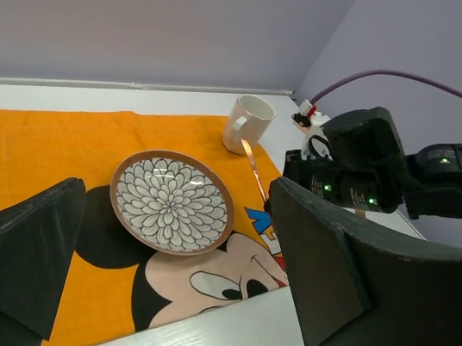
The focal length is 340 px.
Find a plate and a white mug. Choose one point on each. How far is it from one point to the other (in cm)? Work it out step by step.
Plate: at (171, 201), depth: about 55.8 cm
White mug: at (252, 114), depth: about 70.6 cm
Difference in the image plane: about 22.5 cm
Depth difference = 70.6 - 55.8 = 14.8 cm
Straight-line distance = sqrt(difference in the image plane^2 + depth difference^2) = sqrt(22.5^2 + 14.8^2) = 26.9 cm
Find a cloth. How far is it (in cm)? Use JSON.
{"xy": [26, 151], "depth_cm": 53.8}
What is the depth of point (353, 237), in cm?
7.9
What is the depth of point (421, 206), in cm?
35.0
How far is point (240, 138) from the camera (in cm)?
68.8
